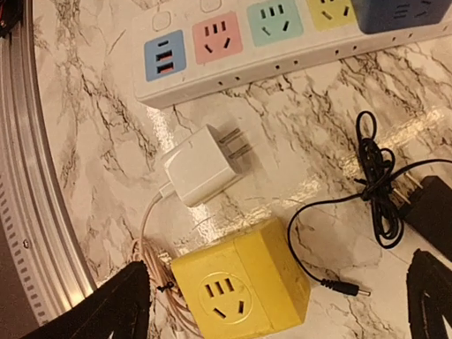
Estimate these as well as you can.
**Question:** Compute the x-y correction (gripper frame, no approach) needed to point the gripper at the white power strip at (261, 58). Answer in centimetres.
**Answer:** left by 0.7; up by 4.2

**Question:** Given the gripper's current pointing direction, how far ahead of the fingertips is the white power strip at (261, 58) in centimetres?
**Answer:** 13.3

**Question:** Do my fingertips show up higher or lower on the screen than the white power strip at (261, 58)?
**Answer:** Lower.

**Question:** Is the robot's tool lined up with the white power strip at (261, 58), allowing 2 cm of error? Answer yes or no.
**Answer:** No.

